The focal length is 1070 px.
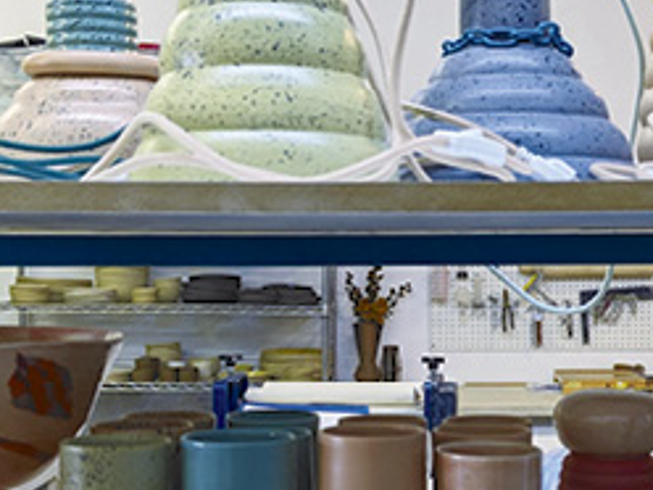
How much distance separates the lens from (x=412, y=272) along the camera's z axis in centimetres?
426

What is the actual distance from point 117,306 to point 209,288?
0.33 metres

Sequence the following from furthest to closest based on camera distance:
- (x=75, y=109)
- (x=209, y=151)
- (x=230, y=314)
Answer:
(x=230, y=314) > (x=75, y=109) > (x=209, y=151)

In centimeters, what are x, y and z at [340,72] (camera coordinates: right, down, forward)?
(1, -14, 86)

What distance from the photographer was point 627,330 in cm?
413

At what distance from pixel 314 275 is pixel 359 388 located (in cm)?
163

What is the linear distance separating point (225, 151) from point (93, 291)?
3331mm

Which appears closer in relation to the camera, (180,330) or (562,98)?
(562,98)

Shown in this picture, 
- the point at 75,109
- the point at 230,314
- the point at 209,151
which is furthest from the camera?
the point at 230,314

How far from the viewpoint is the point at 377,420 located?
0.89 m

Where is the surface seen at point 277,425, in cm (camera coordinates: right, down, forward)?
(-4, 16, 93)

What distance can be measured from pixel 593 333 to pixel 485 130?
3.47 meters

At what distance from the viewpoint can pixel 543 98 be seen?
878 mm

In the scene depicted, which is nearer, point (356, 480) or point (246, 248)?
point (356, 480)

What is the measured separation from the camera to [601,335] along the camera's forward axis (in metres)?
4.14

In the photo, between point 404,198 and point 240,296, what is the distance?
3.30m

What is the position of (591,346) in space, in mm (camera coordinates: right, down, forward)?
(1044, 400, 4149)

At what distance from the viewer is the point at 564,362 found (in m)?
4.15

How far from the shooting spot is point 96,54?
43.2 inches

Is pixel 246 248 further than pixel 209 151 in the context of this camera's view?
Yes

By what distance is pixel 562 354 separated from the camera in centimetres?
416

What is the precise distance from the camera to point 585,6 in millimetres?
4299

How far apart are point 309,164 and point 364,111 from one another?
8cm
